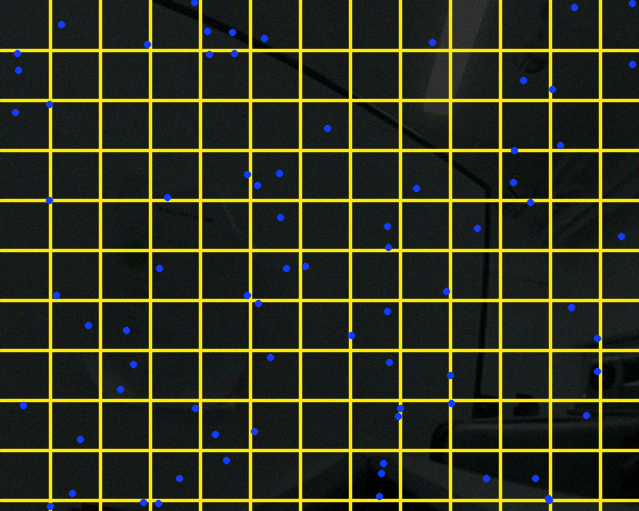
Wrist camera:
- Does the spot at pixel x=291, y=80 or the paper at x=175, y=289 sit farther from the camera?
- the spot at pixel x=291, y=80
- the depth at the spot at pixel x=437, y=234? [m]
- 0.684 m
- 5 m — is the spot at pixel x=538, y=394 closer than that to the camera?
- yes
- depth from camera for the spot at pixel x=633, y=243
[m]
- 2.242 m
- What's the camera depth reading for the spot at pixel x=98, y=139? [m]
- 0.425 m
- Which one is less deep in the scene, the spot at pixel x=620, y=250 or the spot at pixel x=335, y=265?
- the spot at pixel x=335, y=265
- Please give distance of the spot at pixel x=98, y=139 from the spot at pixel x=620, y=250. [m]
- 3.663 m
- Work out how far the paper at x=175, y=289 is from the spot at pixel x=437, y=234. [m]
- 0.519 m
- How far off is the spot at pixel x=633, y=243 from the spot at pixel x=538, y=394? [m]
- 1.707 m
